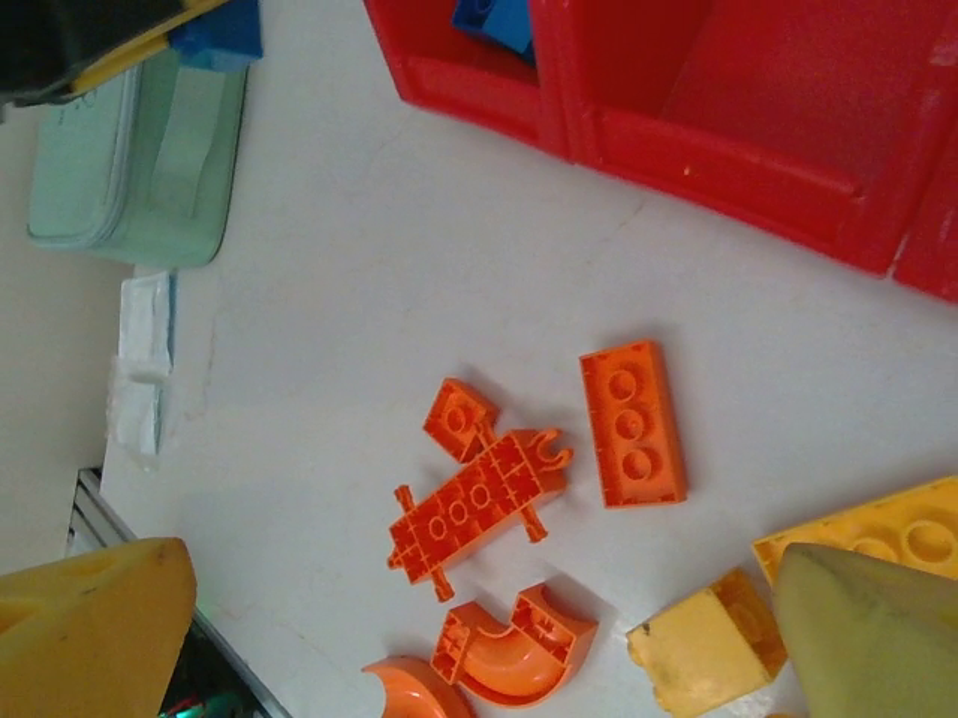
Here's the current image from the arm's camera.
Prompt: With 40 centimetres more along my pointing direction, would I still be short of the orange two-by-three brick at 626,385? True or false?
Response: False.

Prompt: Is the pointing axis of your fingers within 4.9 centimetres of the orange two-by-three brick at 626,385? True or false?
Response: False.

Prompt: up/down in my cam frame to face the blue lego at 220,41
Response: Up.

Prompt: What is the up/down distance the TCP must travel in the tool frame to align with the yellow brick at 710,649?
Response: Down by 9.8 centimetres.

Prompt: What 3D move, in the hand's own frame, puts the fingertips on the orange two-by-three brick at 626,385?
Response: Right by 5.9 centimetres; down by 4.5 centimetres; forward by 14.2 centimetres.

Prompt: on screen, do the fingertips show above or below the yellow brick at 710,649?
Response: Above.

